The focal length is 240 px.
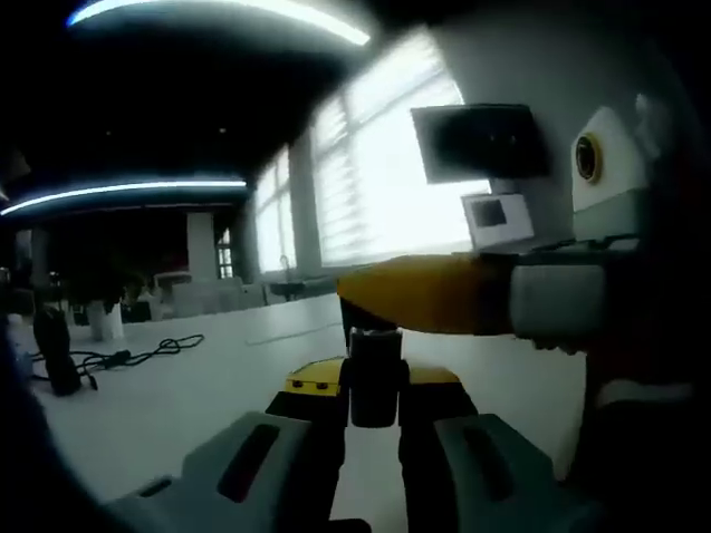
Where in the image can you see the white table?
(166, 412)

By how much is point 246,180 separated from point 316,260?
7.602ft

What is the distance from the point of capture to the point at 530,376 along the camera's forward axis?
0.664 feet

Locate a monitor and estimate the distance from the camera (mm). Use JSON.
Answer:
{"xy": [478, 138], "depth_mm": 785}

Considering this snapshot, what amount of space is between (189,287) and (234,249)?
3.991 m

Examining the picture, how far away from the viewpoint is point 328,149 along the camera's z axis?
6.965ft

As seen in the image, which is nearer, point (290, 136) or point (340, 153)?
point (340, 153)

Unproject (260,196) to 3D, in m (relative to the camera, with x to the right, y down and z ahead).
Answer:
(-1.599, -1.154, 3.627)

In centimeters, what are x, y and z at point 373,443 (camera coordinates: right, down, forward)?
(1.4, 15.7, 16.6)

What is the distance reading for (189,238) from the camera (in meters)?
3.815

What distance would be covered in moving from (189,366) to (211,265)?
14.998 feet

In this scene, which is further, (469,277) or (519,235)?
(519,235)

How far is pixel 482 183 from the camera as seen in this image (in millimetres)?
1097

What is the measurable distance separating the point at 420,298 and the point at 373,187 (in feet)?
5.818

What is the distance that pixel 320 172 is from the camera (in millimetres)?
2260

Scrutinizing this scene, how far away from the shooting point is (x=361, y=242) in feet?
6.289

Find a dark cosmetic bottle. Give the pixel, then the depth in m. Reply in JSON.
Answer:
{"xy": [375, 403], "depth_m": 0.101}

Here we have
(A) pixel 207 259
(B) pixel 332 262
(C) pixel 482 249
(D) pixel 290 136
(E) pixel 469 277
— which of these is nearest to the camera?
(E) pixel 469 277

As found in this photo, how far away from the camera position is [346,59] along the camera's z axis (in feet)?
5.794

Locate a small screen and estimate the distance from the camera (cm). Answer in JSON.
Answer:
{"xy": [495, 217], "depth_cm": 86.4}

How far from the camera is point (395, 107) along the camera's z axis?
145.3cm
